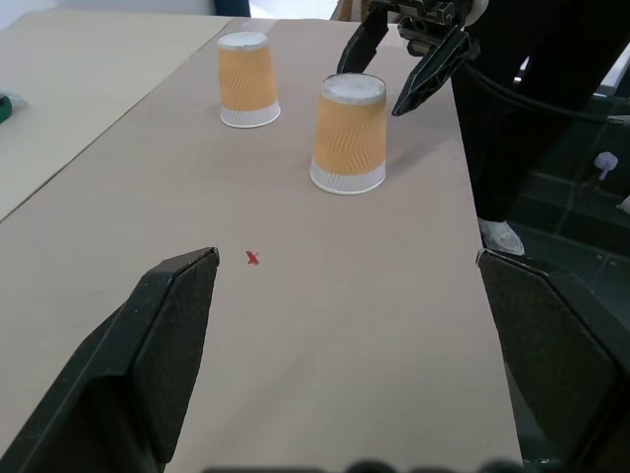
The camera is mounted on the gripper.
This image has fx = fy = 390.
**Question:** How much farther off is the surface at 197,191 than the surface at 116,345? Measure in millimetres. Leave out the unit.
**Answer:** 291

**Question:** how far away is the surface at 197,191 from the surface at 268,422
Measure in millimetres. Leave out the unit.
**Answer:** 218

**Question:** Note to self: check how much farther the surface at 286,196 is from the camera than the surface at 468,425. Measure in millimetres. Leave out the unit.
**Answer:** 145

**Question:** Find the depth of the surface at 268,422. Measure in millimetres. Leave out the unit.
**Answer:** 205

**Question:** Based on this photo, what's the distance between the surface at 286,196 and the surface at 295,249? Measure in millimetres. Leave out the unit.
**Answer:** 66

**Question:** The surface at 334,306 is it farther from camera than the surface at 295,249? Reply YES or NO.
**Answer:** NO

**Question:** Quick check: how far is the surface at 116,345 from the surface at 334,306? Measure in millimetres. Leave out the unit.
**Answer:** 205

